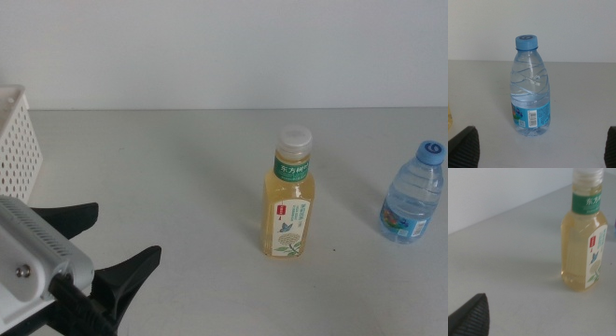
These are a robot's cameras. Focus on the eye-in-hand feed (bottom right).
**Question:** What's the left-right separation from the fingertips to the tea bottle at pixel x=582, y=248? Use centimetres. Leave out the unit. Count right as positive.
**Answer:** +4.8

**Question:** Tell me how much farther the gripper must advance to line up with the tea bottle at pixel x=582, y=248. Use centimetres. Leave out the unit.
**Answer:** 19.9

